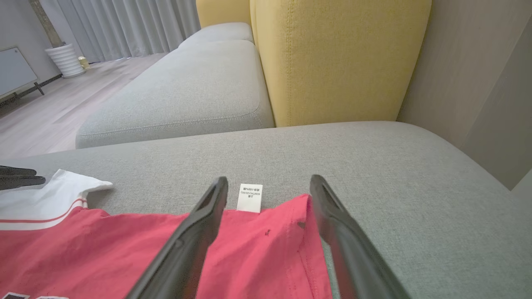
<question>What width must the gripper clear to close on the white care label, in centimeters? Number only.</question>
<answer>2.5</answer>
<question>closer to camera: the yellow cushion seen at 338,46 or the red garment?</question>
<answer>red garment</answer>
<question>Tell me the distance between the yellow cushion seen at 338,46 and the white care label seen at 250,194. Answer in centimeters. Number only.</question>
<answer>34.7</answer>
